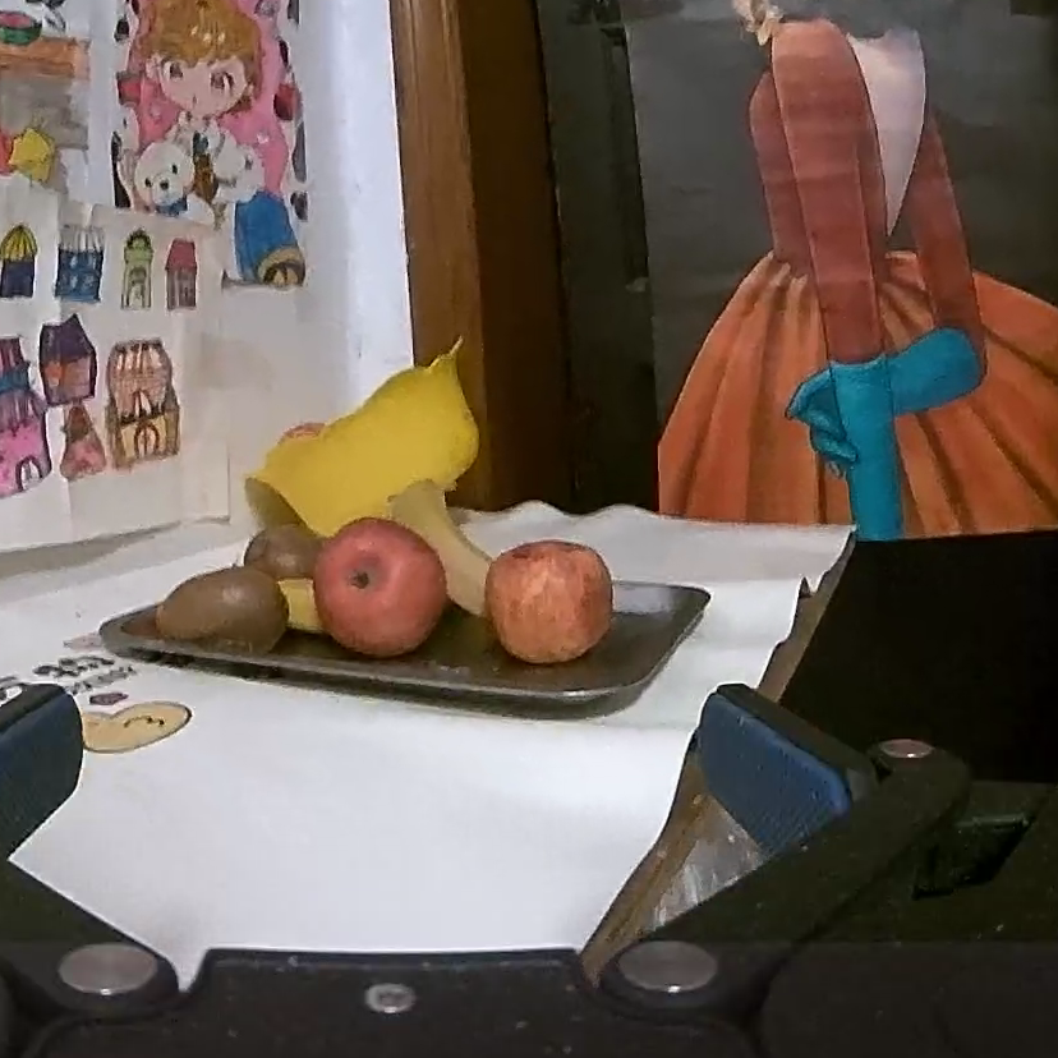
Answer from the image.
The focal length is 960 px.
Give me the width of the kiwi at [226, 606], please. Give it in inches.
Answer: ~1.6 inches
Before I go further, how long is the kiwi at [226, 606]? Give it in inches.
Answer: ~2.5 inches
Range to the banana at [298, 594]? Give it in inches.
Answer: ~20.4 inches
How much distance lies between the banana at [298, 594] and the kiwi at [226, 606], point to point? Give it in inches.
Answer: ~2.0 inches
